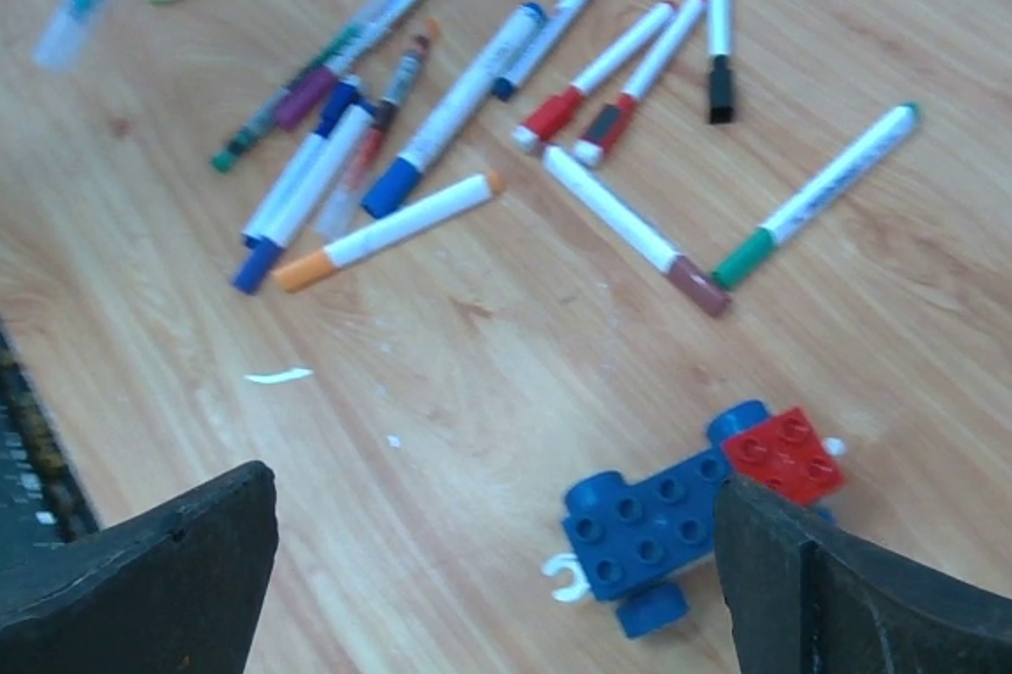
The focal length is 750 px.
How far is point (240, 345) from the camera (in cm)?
37.7
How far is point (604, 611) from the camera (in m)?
0.301
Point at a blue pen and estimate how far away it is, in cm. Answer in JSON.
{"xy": [74, 20], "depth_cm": 48.0}
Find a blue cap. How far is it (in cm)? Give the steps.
Pixel: (398, 181)
Edges: (370, 215), (411, 165)
Span in pixels = sqrt((411 - 370)^2 + (215 - 165)^2) = 65 px
Real span ≈ 3.3 cm
Distance = focal length * real span / span in pixels = 750 * 3.3 / 65 = 38.1 cm
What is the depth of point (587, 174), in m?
0.358
